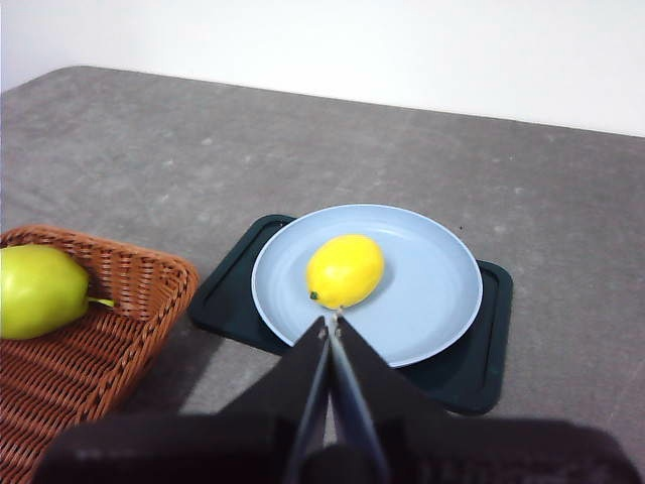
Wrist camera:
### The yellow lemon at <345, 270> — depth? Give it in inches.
14.2 inches

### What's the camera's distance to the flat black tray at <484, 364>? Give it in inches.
13.8 inches

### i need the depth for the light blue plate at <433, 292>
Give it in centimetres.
40.0 centimetres

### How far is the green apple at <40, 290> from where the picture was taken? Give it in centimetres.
33.3 centimetres

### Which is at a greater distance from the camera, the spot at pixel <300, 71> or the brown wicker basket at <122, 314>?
the spot at pixel <300, 71>

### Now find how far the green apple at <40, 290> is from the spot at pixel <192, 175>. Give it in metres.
0.271 metres

